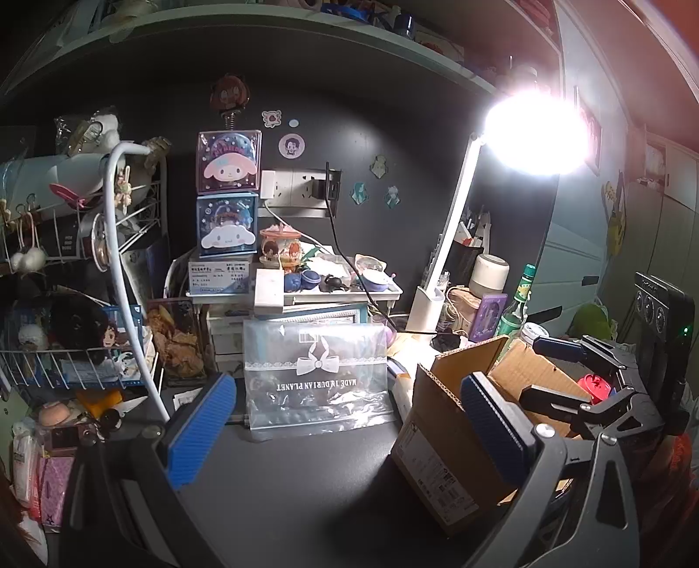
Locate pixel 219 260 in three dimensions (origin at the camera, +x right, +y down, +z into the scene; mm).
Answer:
(-181, -49, 343)

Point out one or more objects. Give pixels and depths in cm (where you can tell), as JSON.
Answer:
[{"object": "wire rack", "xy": [76, 355]}, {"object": "plastic bag", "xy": [315, 385], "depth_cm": 37.3}, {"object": "desk", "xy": [306, 481], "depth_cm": 27.2}, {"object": "lamp", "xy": [456, 207], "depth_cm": 42.8}]

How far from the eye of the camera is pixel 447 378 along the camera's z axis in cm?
27.8

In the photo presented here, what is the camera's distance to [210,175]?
0.919 ft

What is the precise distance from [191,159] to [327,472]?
53.7 centimetres

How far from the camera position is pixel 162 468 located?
0.051 m

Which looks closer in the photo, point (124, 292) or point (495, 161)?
point (124, 292)

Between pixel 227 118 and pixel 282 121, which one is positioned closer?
pixel 227 118

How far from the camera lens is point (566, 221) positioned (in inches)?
30.47

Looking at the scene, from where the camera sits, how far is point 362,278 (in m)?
0.431

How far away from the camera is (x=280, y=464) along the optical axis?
0.289m

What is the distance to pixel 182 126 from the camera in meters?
0.334

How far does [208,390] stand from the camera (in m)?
0.090

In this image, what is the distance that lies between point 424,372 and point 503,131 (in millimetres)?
361

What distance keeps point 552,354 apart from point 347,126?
510 mm

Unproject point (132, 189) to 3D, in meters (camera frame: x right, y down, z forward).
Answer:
(-0.276, -0.134, 0.238)

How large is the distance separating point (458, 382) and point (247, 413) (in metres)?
0.297

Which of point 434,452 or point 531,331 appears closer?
point 434,452
